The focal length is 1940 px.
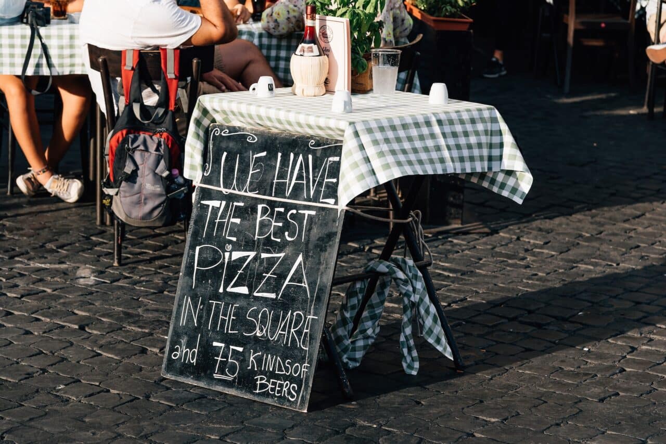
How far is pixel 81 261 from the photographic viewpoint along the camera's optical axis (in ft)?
36.2

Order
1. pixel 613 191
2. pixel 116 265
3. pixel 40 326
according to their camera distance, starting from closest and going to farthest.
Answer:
pixel 40 326
pixel 116 265
pixel 613 191

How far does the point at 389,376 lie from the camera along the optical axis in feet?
27.1

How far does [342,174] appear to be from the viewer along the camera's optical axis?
7248mm

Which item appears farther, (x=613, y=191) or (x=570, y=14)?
(x=570, y=14)

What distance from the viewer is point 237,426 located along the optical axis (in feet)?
23.7

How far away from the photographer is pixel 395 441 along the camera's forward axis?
700 cm

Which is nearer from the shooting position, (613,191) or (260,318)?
(260,318)

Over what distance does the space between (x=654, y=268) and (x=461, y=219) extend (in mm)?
1837

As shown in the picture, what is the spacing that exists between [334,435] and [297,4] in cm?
499

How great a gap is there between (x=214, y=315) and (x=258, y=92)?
3.11 feet

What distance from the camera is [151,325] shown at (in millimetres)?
9257

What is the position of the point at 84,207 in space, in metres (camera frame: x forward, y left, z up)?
(13.22, 1.69, 0.10)

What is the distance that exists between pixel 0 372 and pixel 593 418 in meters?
2.46

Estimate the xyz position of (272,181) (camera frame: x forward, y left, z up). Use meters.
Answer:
(7.78, 0.24, 0.16)

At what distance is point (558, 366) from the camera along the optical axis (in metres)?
8.52

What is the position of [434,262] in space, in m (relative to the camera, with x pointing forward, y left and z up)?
(11.37, -0.59, -0.24)

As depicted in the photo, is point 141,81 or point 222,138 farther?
point 141,81

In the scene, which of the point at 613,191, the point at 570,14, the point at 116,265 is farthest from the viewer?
the point at 570,14

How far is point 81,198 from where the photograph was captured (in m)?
13.3

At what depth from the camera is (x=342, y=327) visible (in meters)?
8.43

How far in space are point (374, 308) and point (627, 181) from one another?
22.9 feet

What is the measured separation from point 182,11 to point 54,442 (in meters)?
4.30
